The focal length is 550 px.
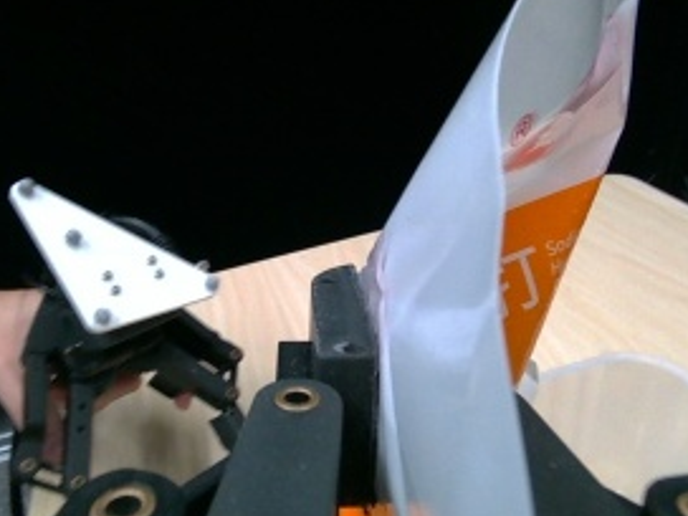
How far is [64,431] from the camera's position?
239 mm

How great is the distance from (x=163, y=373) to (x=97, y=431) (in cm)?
13.9

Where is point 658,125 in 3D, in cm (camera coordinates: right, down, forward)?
(68.6, -29.0, 125.8)

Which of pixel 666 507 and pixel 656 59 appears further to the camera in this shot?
pixel 656 59

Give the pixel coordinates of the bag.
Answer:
(476,292)

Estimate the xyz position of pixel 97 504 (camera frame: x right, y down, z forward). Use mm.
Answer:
(-26, 26, 54)

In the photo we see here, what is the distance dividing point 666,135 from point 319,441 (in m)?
1.44

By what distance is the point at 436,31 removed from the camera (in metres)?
0.80

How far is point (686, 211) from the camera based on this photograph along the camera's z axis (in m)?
0.55

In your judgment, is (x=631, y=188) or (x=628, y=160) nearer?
(x=631, y=188)

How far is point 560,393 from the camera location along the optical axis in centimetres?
26.7

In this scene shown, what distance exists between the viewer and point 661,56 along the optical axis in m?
1.17

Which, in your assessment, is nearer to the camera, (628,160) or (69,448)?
(69,448)

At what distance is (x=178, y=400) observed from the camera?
0.29m

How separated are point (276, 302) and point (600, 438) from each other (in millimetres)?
275

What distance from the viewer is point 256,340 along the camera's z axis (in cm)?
43.7

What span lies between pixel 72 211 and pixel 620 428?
0.914 ft

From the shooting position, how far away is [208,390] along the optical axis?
280 millimetres
